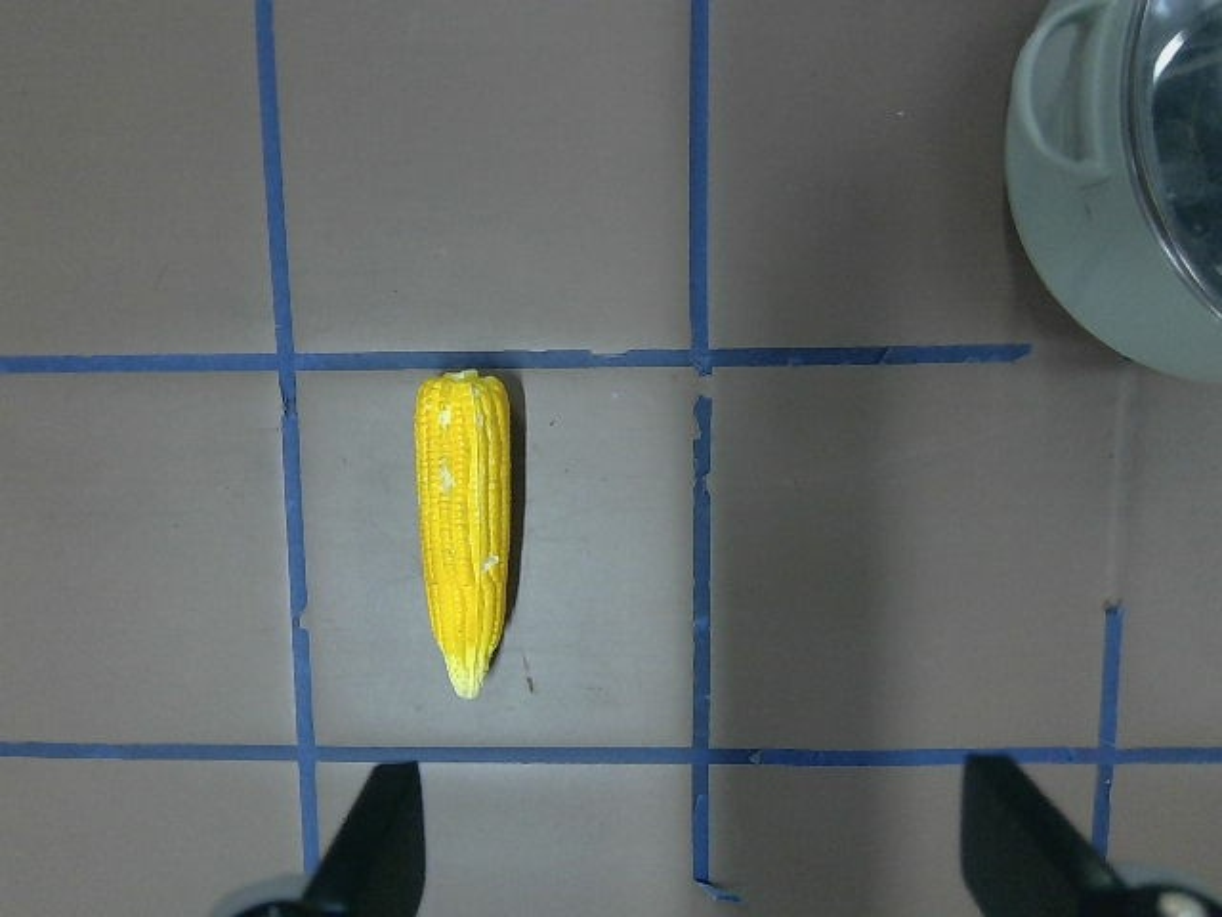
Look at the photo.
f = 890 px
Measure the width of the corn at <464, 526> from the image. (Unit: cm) 5 centimetres
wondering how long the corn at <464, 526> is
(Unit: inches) 7 inches
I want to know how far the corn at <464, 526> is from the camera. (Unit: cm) 47 centimetres
